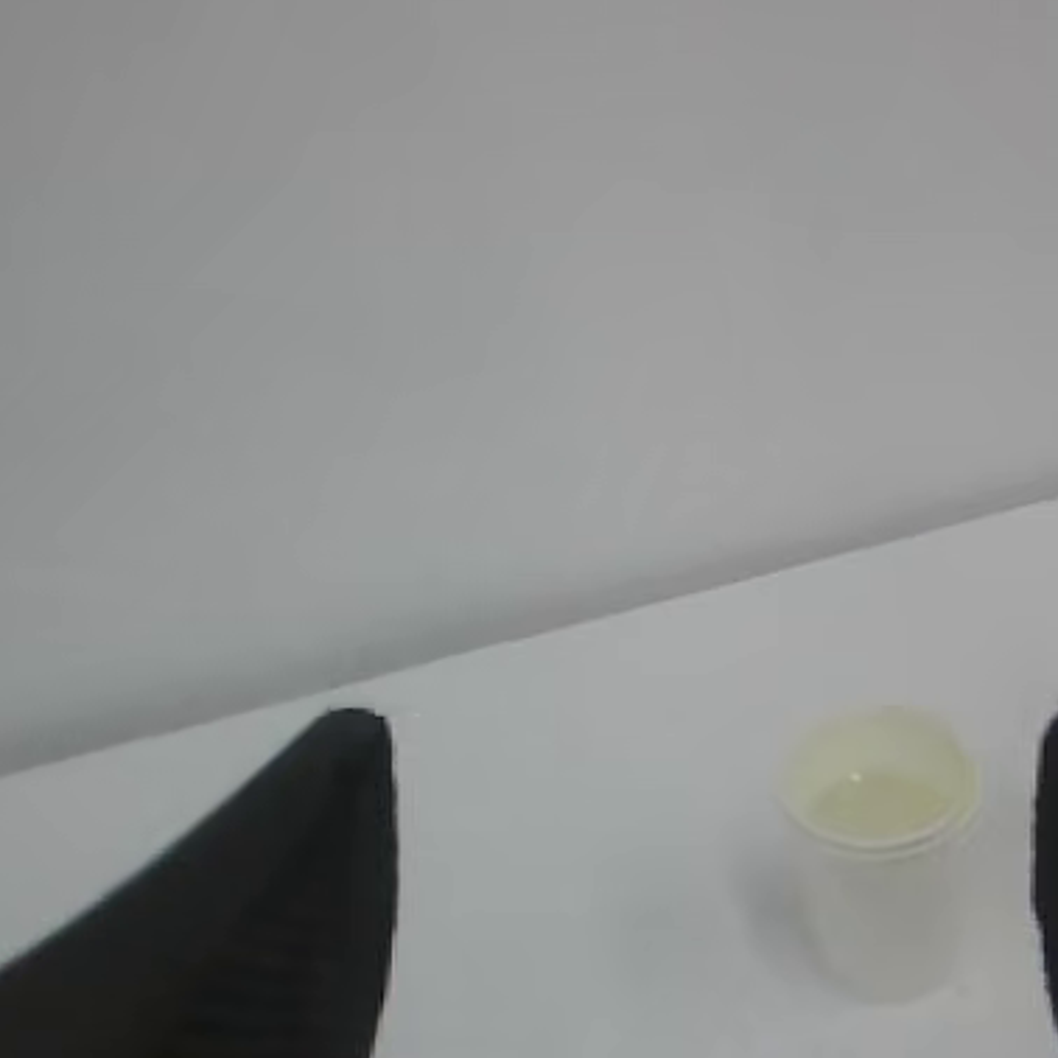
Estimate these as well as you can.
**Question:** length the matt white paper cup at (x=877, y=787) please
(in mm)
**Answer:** approx. 99 millimeters

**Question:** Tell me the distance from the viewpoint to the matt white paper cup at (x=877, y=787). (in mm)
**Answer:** approx. 486 millimeters

